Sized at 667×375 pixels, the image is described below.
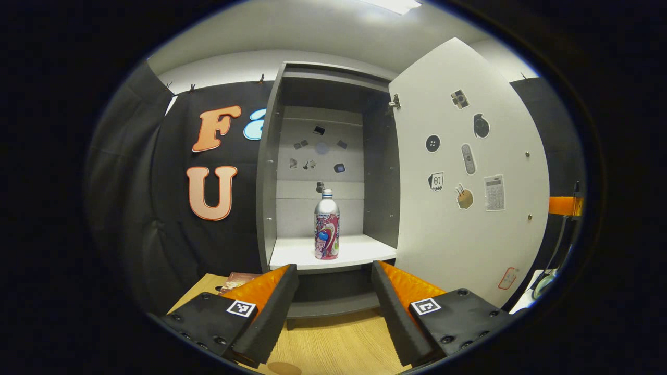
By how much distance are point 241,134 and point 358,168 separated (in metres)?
0.61

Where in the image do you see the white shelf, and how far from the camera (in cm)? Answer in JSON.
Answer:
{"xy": [359, 250], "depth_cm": 44.6}

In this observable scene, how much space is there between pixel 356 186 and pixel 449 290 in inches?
20.77

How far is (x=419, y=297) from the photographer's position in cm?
7.5

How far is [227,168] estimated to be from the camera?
2.210 feet

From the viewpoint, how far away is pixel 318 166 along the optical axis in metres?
0.63

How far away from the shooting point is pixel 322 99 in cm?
54.4

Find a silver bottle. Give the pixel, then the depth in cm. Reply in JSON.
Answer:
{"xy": [326, 225], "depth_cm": 37.2}

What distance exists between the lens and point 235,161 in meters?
0.69

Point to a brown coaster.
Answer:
[284, 368]

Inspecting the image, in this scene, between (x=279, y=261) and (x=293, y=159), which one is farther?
(x=293, y=159)

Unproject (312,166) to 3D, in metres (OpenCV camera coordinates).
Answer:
(-0.075, -0.106, 0.627)

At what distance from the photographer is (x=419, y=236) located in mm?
335

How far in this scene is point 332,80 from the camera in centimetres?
38.9

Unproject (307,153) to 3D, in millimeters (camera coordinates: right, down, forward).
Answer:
(-99, -165, 627)

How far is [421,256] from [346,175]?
1.443ft

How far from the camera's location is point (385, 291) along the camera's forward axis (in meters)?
0.09

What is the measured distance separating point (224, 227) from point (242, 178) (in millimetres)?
284

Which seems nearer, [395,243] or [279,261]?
[279,261]

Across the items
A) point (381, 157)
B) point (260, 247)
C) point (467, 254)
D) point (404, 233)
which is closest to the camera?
point (467, 254)

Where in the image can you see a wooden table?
(338, 344)

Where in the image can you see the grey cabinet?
(268, 208)
